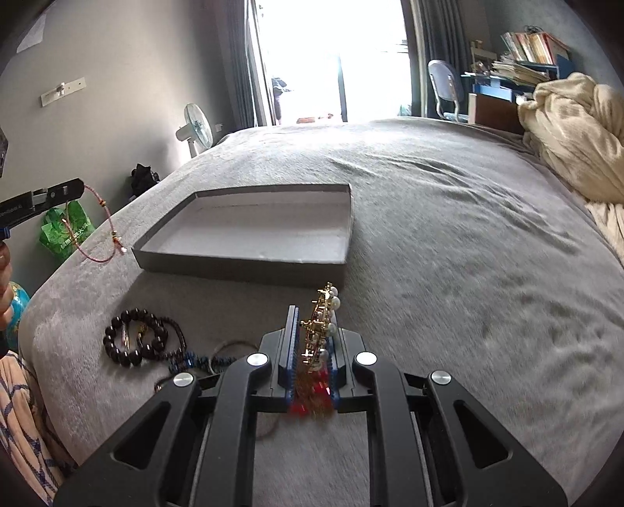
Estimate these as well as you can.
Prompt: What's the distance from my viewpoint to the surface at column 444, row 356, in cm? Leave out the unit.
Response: 16.5

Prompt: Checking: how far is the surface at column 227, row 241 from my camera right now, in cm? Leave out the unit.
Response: 32.9

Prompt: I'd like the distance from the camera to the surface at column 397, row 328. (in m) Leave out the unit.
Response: 0.195

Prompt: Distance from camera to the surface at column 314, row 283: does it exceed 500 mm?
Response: No.

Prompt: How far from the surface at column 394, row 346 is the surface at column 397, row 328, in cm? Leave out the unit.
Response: 1.8

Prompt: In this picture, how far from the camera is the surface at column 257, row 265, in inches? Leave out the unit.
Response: 9.3

